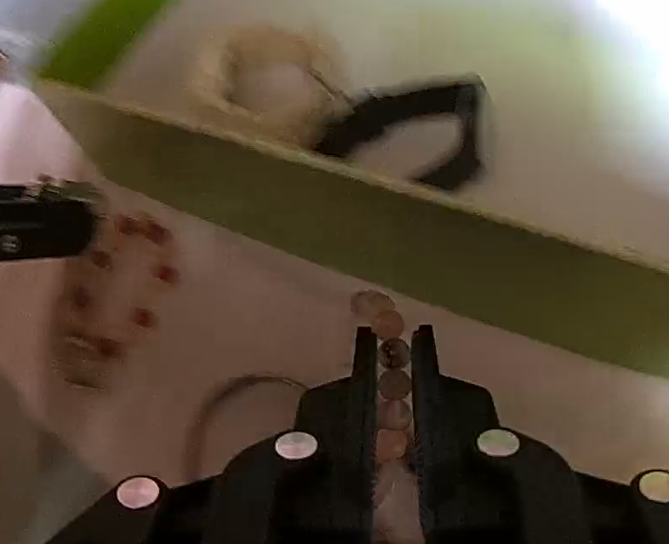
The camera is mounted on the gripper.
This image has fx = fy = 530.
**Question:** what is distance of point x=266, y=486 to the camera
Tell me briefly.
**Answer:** 7.1 centimeters or so.

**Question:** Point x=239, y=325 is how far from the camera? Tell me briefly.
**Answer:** Depth: 19.1 centimeters.

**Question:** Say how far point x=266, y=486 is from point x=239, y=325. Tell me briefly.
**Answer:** 12.3 centimeters or so.

